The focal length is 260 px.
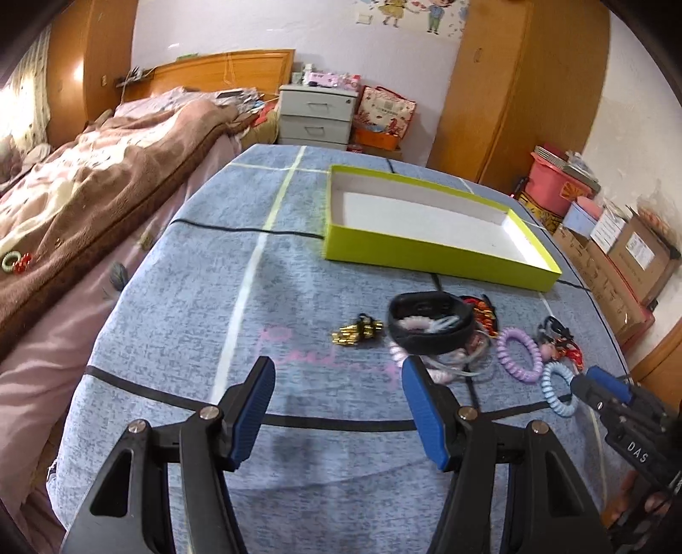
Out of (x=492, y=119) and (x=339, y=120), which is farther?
(x=339, y=120)

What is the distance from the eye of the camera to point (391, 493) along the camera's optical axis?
4.05 inches

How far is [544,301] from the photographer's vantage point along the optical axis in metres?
0.235

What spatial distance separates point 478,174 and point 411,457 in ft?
4.097

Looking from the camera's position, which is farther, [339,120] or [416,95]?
[416,95]

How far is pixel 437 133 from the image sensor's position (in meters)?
1.477

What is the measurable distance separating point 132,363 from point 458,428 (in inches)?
6.88

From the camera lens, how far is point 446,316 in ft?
0.581

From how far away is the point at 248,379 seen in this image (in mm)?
94

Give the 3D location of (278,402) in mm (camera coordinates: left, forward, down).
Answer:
(32, 131, 59)

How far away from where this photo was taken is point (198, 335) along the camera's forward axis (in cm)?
14.8

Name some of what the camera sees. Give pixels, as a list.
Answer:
- black band (431,328)

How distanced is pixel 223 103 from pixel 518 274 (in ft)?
5.049

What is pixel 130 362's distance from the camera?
0.122 m

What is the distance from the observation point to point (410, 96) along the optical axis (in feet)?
4.443

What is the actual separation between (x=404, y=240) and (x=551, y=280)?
0.201 meters

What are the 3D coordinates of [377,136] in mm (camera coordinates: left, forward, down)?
(-251, 1414, -981)

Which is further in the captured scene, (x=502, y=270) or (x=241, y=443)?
(x=502, y=270)
